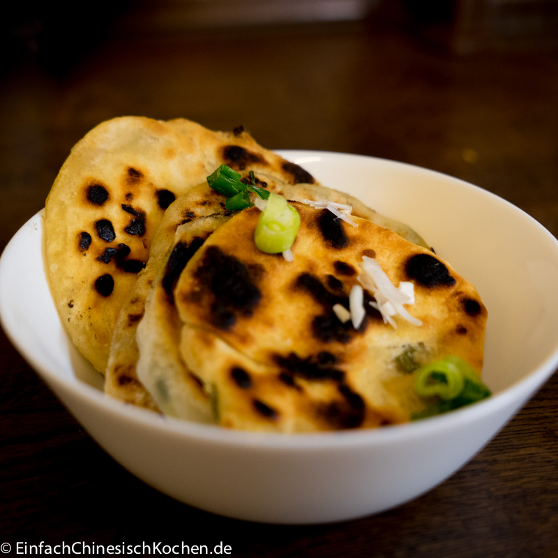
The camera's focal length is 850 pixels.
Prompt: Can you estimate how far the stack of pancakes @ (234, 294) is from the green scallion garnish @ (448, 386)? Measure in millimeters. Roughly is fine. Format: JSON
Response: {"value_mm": 62}

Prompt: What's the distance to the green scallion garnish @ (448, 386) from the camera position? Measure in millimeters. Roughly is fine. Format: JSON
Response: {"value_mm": 222}

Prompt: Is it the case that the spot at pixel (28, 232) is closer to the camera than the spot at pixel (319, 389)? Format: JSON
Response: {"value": false}

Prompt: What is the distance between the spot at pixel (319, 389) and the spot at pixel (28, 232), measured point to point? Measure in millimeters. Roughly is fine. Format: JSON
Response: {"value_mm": 105}

